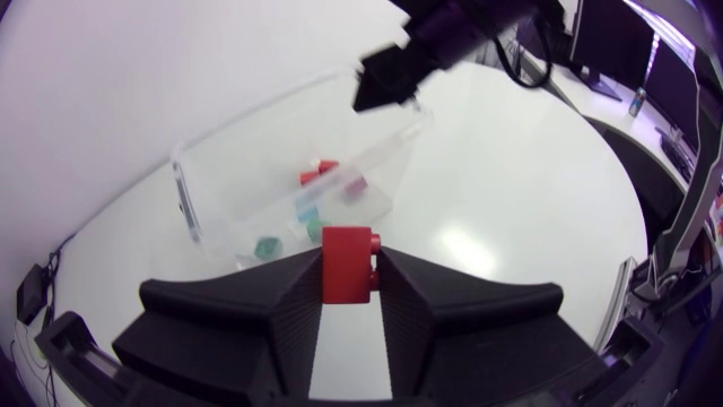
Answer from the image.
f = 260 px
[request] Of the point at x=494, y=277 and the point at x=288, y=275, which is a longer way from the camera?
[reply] the point at x=494, y=277
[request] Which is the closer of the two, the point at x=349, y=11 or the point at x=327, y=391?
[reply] the point at x=327, y=391
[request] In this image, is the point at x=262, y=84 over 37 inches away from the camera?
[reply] no
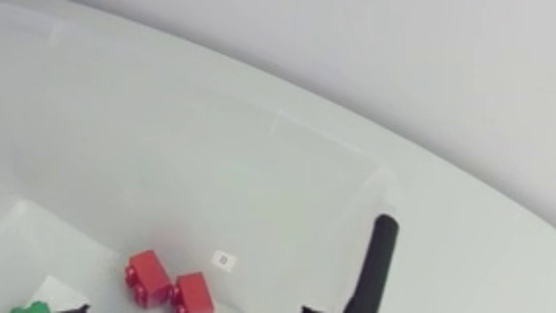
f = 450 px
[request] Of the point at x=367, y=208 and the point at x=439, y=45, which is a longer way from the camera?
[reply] the point at x=439, y=45
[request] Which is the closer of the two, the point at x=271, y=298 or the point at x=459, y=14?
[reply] the point at x=271, y=298
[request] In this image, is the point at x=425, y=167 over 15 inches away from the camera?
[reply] yes
